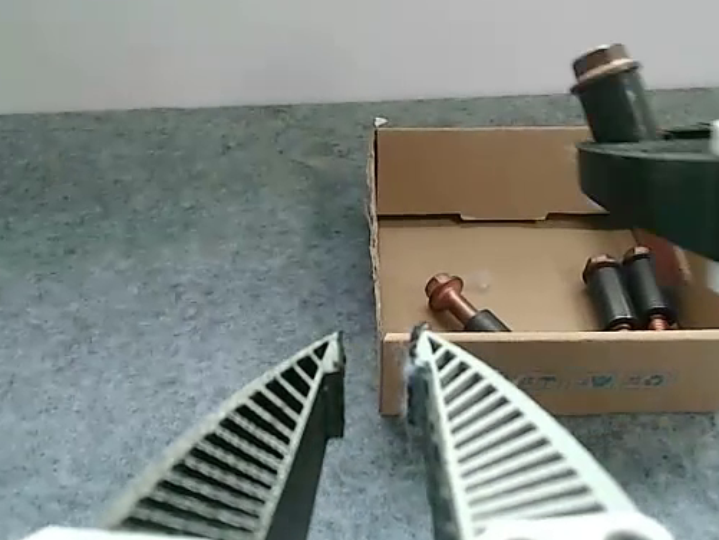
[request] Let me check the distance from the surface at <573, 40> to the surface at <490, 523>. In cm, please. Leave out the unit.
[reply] 45.9
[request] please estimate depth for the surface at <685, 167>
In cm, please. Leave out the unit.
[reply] 13.9
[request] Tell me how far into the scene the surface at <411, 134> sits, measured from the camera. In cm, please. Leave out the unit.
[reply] 35.3
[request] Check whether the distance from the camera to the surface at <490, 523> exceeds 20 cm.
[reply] No
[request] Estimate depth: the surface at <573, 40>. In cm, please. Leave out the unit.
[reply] 46.8
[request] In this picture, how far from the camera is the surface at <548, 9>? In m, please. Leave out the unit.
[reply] 0.450
